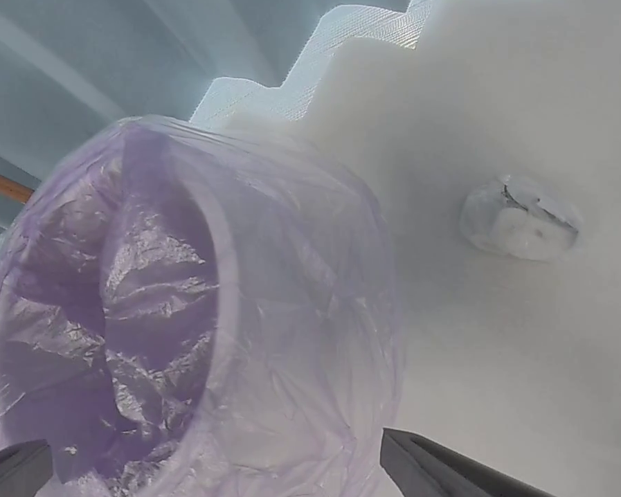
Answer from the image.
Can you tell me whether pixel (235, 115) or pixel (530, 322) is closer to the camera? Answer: pixel (530, 322)
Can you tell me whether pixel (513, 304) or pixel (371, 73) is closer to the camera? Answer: pixel (513, 304)
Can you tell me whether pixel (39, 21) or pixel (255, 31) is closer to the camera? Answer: pixel (39, 21)
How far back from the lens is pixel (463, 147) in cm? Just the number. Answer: 37.8
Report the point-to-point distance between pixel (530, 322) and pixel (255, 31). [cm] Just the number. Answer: 44.0
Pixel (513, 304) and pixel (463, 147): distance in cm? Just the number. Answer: 16.8
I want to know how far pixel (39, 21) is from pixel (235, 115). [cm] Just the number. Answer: 29.9
